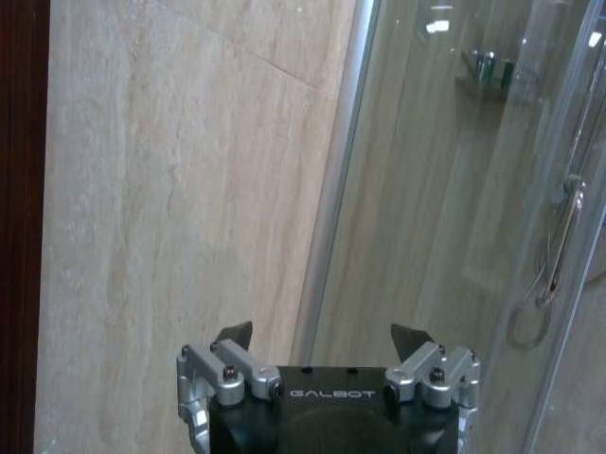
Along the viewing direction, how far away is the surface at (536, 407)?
490mm
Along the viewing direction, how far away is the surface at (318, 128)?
642mm
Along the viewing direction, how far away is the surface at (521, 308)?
492mm
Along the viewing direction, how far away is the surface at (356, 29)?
644mm
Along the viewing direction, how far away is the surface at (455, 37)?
561mm
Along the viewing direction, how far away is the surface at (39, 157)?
329mm
